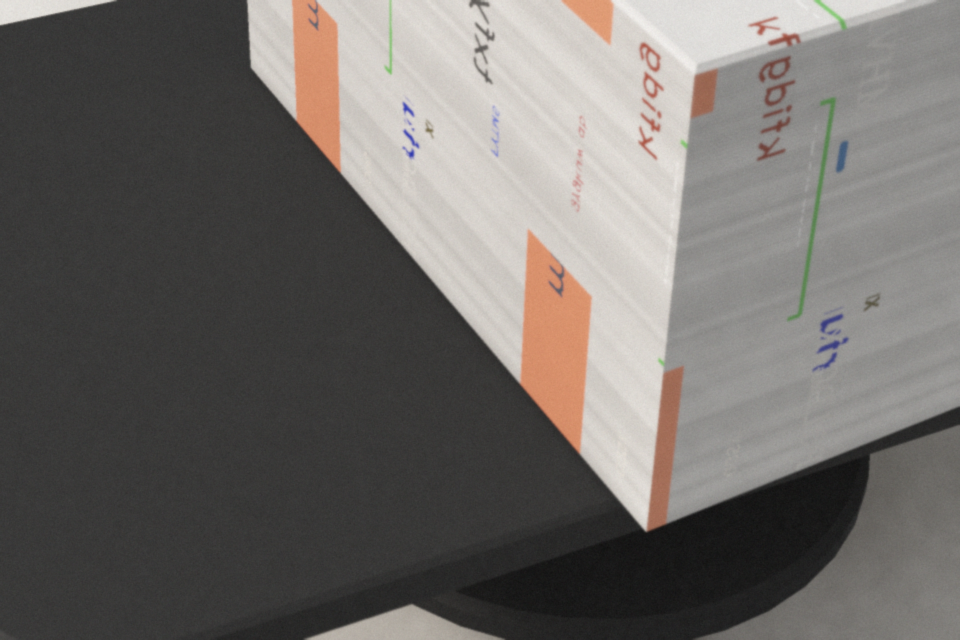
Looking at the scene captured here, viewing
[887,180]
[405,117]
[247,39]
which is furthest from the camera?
[247,39]

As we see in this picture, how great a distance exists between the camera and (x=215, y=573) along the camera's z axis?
0.953 feet

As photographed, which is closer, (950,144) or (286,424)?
(950,144)

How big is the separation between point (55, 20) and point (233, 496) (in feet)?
0.432

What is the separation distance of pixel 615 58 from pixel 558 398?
64mm

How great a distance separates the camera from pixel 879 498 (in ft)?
1.330

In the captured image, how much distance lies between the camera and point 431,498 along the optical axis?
0.992ft

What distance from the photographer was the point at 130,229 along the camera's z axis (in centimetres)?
34.8

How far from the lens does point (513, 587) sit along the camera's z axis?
1.230 feet

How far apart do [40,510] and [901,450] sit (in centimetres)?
18.5

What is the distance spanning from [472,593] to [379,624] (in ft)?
0.060

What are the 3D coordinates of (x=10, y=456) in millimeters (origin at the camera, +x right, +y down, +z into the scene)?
(-68, 20, 307)

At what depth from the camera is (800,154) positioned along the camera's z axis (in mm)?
266

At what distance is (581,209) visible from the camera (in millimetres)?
285

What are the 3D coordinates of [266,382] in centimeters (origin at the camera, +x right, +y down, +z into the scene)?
(-3.2, 0.9, 32.0)

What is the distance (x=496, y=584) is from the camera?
1.231 ft

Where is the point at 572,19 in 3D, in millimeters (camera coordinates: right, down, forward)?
(12, -38, 271)

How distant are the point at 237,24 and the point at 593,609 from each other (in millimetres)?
126

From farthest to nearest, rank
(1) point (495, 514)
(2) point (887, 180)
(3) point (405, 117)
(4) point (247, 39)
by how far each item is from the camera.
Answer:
(4) point (247, 39) → (3) point (405, 117) → (1) point (495, 514) → (2) point (887, 180)

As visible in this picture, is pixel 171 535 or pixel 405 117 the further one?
pixel 405 117

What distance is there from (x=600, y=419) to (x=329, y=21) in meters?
0.087

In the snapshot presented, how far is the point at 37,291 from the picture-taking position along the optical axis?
1.101ft
